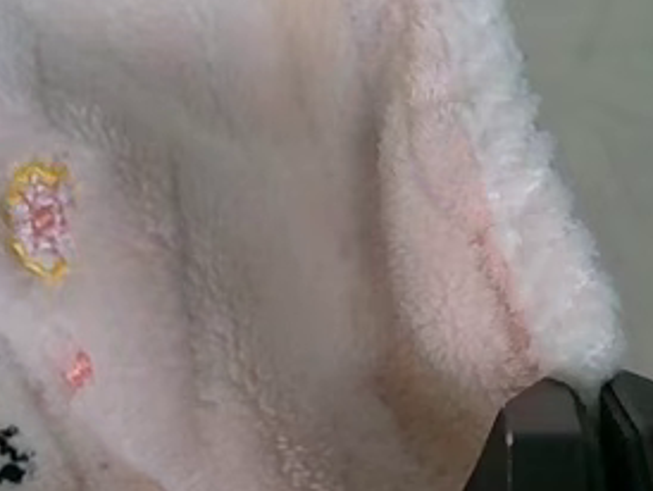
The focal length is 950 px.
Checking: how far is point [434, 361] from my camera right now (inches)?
4.0 in
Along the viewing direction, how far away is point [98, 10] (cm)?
12.8 cm
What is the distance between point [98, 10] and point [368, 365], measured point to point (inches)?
2.3 in
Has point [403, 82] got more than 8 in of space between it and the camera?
No
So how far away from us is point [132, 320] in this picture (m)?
0.107 m
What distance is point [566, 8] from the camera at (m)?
0.146 m
